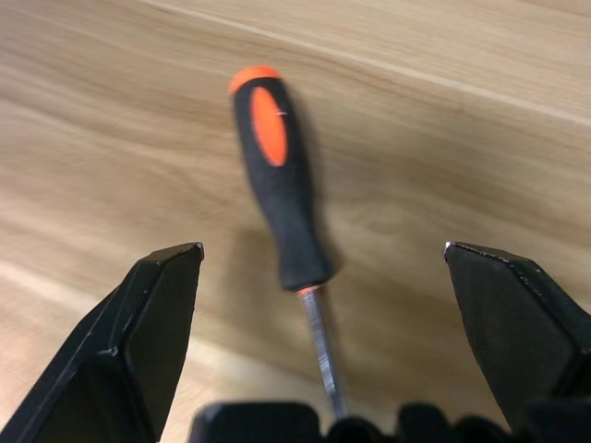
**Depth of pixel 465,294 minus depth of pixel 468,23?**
-8.8cm

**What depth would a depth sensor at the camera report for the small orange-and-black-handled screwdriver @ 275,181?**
12.8cm

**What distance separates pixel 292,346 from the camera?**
12.2cm

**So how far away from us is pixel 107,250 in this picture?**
13.4cm

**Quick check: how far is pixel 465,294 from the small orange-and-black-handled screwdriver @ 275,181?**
7.0cm

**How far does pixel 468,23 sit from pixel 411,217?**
11.4cm

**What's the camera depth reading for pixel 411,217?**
14.0cm

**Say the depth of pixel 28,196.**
14.1cm

